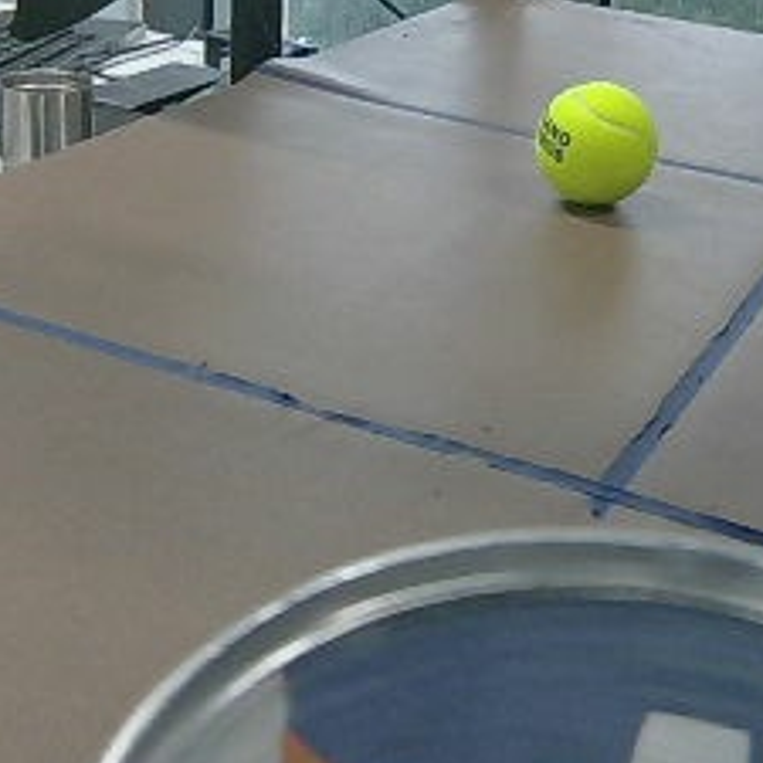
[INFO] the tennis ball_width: 2.5 inches
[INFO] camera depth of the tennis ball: 33.5 inches
